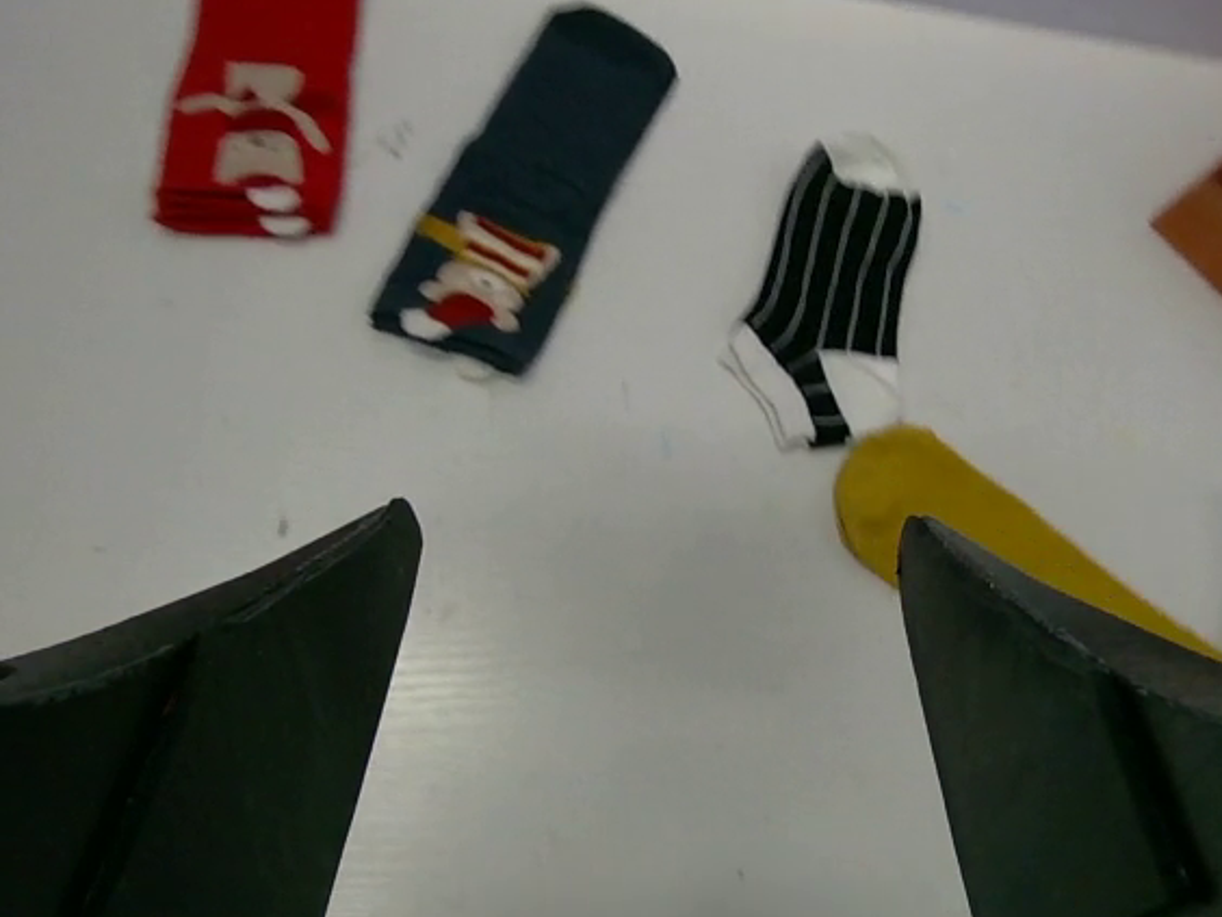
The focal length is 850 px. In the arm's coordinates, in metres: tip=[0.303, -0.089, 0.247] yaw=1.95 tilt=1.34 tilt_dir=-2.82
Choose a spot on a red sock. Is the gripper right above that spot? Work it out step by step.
Red sock: at (263, 98)
Where the gripper would land: (543, 709)
Gap right in the picture ≈ -0.169 m
Gap up in the picture ≈ 0.286 m
Picture right, in the arm's axes = (cos(yaw), sin(yaw)) = (cos(1.95), sin(1.95)) = (-0.370, 0.929)
Picture up, in the arm's axes = (-sin(yaw), cos(yaw)) = (-0.929, -0.370)
Move = gap right × picture right + gap up × picture up = -0.169 × (-0.370, 0.929) + 0.286 × (-0.929, -0.370) = (-0.203, -0.263) m
Goal = tip + move = (0.303, -0.089) + (-0.203, -0.263) = (0.100, -0.352) m
Distance to move = √((-0.203)² + (-0.263)²) = 0.332 m
Lined up (within 0.02 m)? 0.332 ≥ 0.02, so no
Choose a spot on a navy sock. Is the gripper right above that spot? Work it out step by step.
Navy sock: at (479, 282)
Where the gripper would land: (543, 709)
Gap right in the picture ≈ -0.049 m
Gap up in the picture ≈ 0.195 m
Picture right, in the arm's axes = (cos(yaw), sin(yaw)) = (cos(1.95), sin(1.95)) = (-0.370, 0.929)
Picture up, in the arm's axes = (-sin(yaw), cos(yaw)) = (-0.929, -0.370)
Move = gap right × picture right + gap up × picture up = -0.049 × (-0.370, 0.929) + 0.195 × (-0.929, -0.370) = (-0.163, -0.118) m
Goal = tip + move = (0.303, -0.089) + (-0.163, -0.118) = (0.140, -0.207) m
Distance to move = √((-0.163)² + (-0.118)²) = 0.201 m
Lined up (within 0.02 m)? 0.201 ≥ 0.02, so no
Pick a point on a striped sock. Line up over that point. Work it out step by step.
Striped sock: at (811, 350)
Where the gripper would land: (543, 709)
Gap right in the picture ≈ 0.122 m
Gap up in the picture ≈ 0.184 m
Picture right, in the arm's axes = (cos(yaw), sin(yaw)) = (cos(1.95), sin(1.95)) = (-0.370, 0.929)
Picture up, in the arm's axes = (-sin(yaw), cos(yaw)) = (-0.929, -0.370)
Move = gap right × picture right + gap up × picture up = 0.122 × (-0.370, 0.929) + 0.184 × (-0.929, -0.370) = (-0.216, 0.045) m
Goal = tip + move = (0.303, -0.089) + (-0.216, 0.045) = (0.087, -0.044) m
Distance to move = √((-0.216)² + 0.045²) = 0.221 m
Lined up before the move (within 0.02 m)? 0.221 ≥ 0.02, so no
